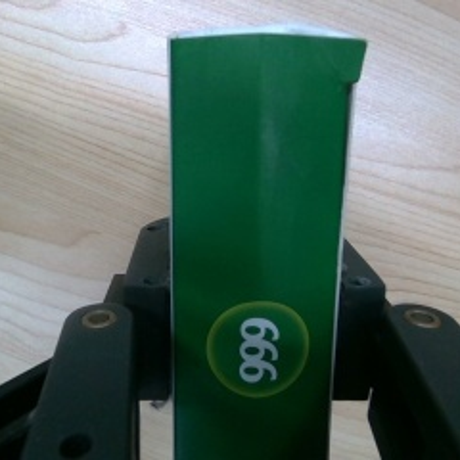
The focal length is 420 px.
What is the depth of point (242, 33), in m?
0.064
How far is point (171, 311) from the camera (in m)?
0.076
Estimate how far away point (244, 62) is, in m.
0.065
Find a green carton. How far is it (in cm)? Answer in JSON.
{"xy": [261, 81], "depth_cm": 6.6}
